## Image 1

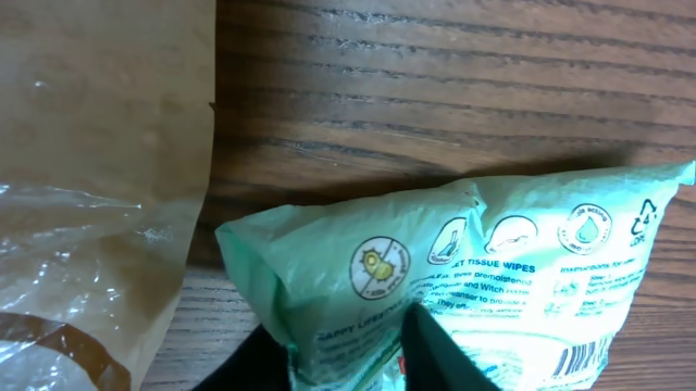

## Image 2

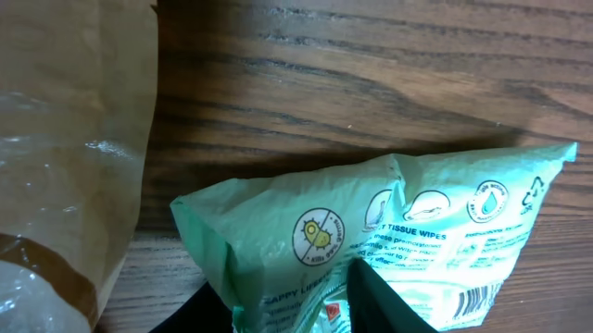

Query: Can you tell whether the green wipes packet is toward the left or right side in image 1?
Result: Right
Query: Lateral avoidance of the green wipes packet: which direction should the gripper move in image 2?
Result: Left
